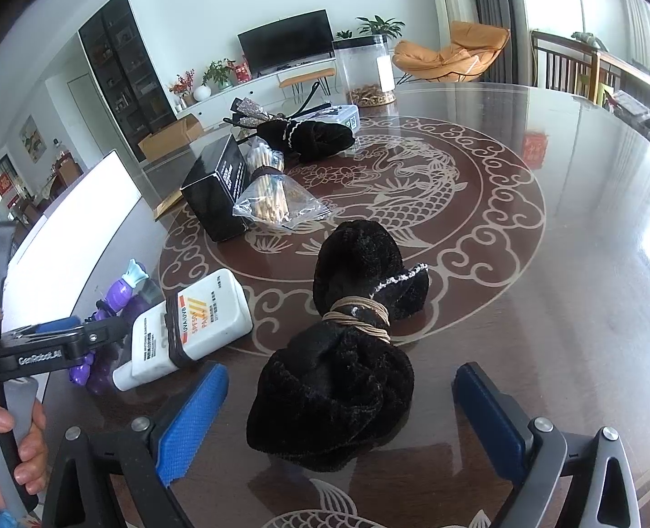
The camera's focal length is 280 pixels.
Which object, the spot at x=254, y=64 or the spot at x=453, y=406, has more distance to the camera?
spot at x=254, y=64

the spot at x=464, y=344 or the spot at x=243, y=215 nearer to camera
spot at x=464, y=344

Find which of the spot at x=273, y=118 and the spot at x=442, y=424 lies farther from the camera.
spot at x=273, y=118

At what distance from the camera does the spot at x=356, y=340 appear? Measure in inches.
3.4

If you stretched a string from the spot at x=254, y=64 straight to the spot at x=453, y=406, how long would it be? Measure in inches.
113.2

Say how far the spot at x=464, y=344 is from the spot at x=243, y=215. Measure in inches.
5.3

